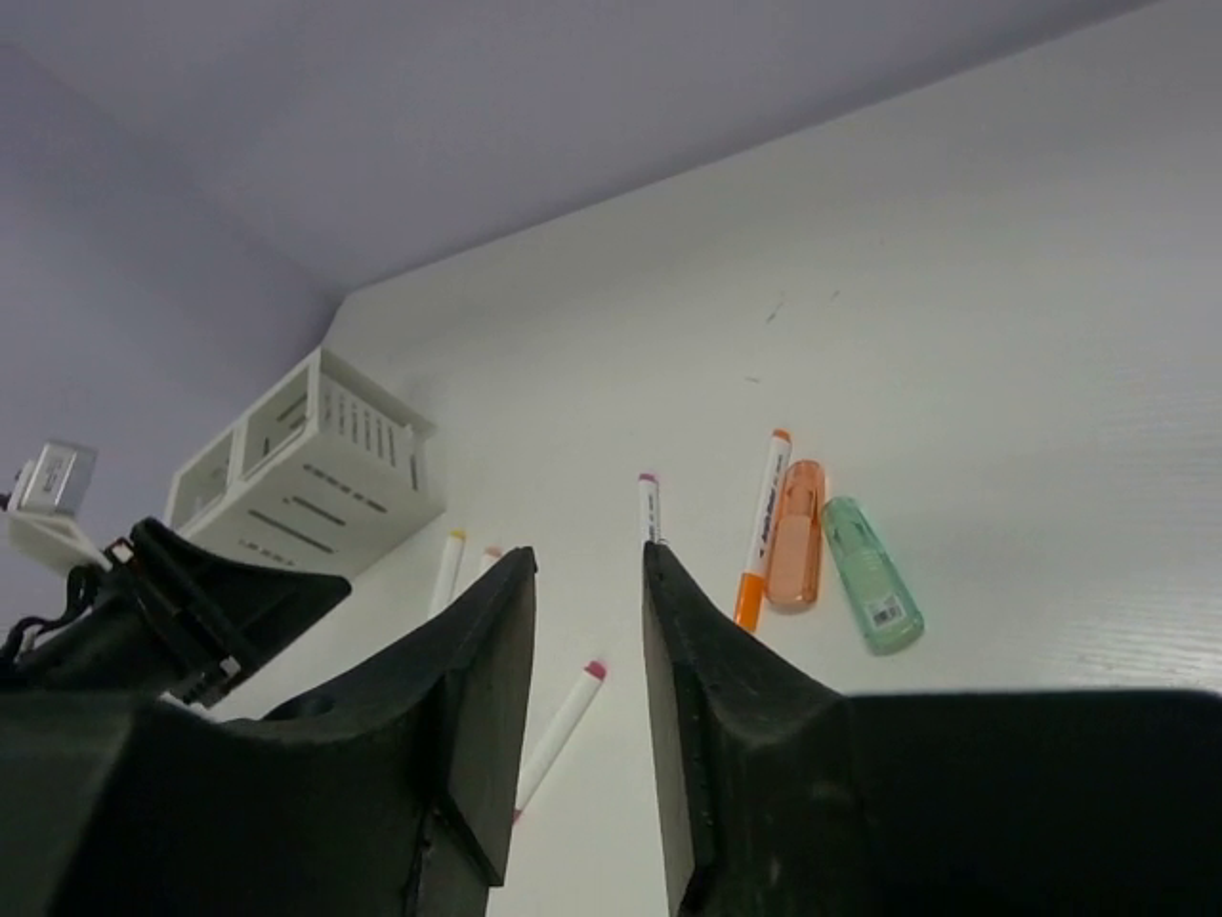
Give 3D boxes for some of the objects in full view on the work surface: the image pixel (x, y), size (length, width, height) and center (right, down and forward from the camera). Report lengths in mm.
- orange bottle: [793, 572]; [83, 23, 15]; [100, 40, 399] mm

